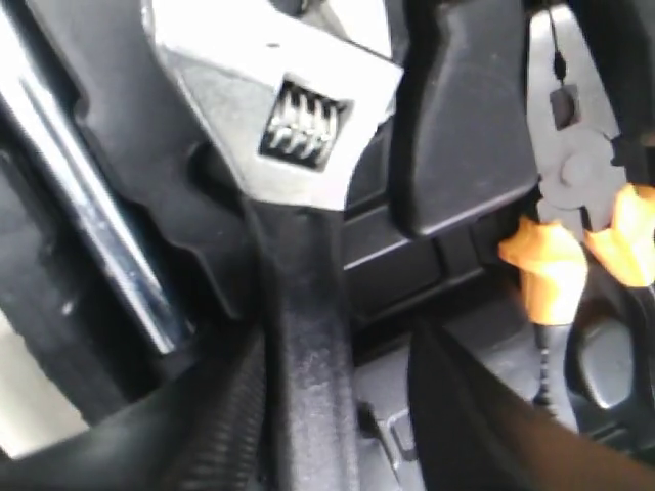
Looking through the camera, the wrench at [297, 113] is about 9.0 centimetres away.
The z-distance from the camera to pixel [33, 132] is 9.5 centimetres.
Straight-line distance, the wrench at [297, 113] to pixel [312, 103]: 0.4 centimetres.
